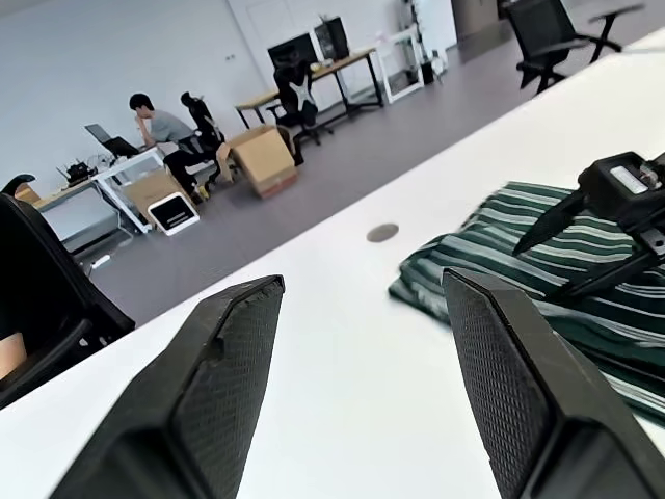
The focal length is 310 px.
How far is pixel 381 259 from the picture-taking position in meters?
0.432

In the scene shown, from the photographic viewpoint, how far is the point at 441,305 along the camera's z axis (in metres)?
0.333

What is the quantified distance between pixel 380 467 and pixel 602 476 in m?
0.223

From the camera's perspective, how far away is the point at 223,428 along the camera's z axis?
2.49 inches

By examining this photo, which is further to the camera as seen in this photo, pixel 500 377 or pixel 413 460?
pixel 413 460

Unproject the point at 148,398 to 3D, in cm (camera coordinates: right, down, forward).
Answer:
(-3.3, 2.2, 5.3)

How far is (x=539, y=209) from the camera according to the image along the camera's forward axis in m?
0.394

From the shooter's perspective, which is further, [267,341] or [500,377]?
[267,341]

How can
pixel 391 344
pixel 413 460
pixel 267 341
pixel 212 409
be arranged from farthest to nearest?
pixel 391 344 > pixel 413 460 > pixel 267 341 > pixel 212 409

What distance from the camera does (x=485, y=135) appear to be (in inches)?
24.44

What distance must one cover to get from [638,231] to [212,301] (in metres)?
0.306

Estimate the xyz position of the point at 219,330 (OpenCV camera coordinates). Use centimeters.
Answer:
(-2.6, 1.4, 6.6)

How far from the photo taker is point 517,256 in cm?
34.8

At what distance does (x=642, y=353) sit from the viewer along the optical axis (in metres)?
0.238

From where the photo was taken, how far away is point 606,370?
0.240 meters

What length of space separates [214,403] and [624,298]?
33.9 cm

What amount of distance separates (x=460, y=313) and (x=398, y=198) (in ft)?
1.592

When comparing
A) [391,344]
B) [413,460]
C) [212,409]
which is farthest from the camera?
[391,344]

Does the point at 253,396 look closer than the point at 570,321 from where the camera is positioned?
Yes

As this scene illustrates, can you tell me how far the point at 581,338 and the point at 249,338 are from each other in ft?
0.963

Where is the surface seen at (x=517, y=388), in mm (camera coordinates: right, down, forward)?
(33, 23, 59)

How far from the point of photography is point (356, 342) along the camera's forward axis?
0.335 m

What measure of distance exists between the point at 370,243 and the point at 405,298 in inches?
5.44
